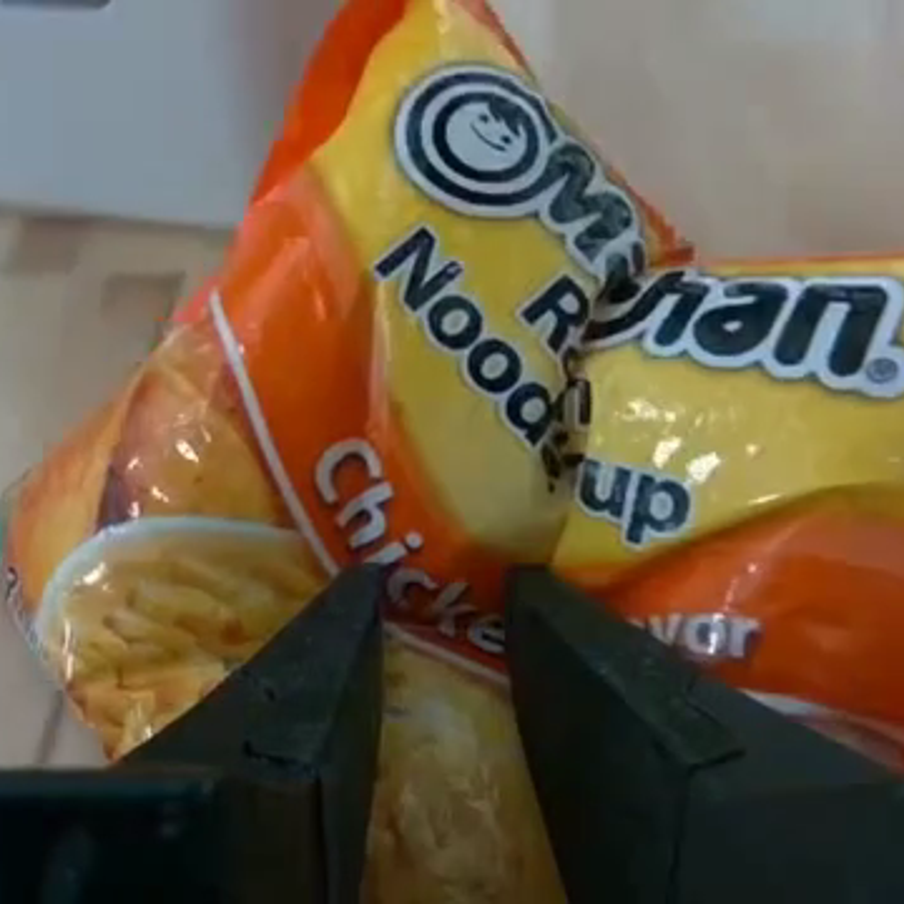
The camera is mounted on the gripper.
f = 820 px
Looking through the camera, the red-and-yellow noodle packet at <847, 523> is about 81 millimeters away.
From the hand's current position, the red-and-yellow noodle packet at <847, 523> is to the right.
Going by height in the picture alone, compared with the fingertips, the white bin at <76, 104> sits higher.
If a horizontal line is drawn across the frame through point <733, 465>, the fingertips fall below it.
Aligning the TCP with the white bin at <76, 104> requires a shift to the left.
